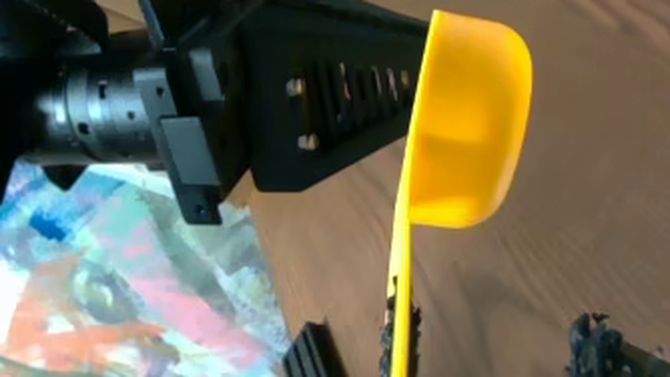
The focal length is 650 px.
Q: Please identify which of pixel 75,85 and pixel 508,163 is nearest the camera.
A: pixel 508,163
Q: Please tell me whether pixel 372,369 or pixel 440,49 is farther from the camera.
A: pixel 372,369
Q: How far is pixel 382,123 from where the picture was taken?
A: 8.9 inches
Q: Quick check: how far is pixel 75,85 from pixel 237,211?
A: 31.6 inches
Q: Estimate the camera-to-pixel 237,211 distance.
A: 41.1 inches
